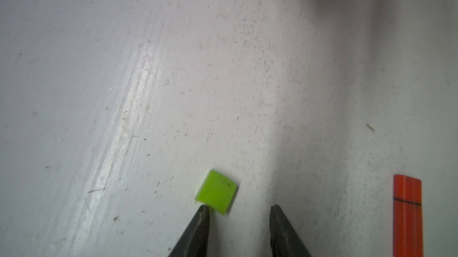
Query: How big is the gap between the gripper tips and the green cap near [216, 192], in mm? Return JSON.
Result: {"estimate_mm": 17}
